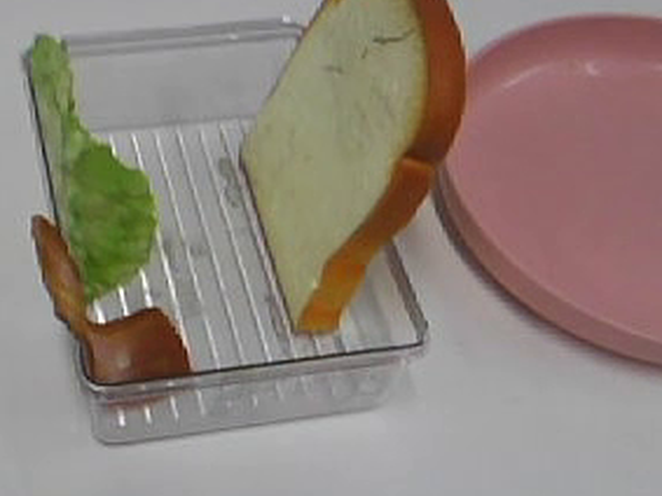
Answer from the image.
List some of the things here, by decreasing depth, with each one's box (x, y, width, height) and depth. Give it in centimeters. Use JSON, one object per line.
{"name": "clear plastic tray", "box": [65, 21, 361, 421], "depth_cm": 55.3}
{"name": "green lettuce leaf", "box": [28, 35, 131, 264], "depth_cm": 51.0}

